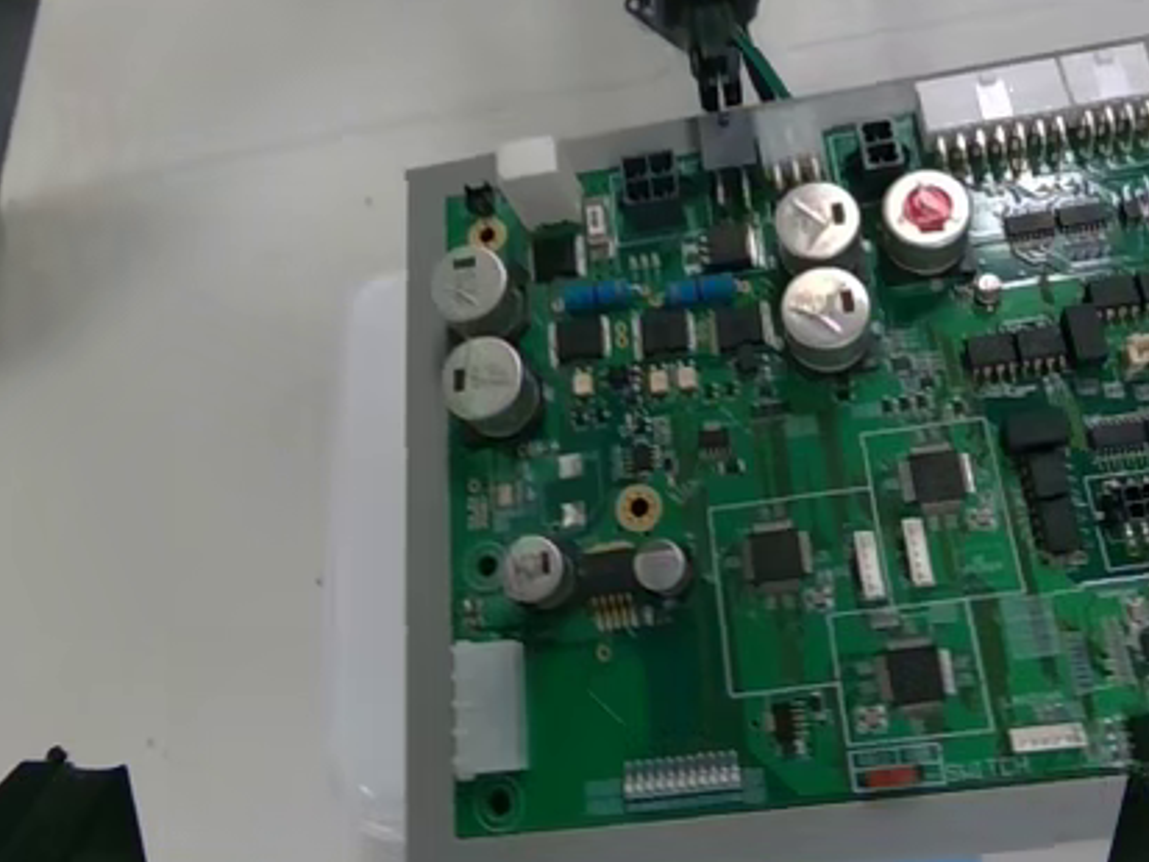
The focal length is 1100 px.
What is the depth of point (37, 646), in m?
0.398
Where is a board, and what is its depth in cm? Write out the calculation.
Position in the image: (805, 624)
Endpoints: (832, 130), (904, 793)
Size in the image = √((904 - 832)² + (793 - 130)²) = 667 px
True size ≈ 13.8 cm
Depth = focal length × true size / size in the image = 1100 × 13.8 / 667 = 22.8 cm
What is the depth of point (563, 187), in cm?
24.1
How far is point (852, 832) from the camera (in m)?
0.193
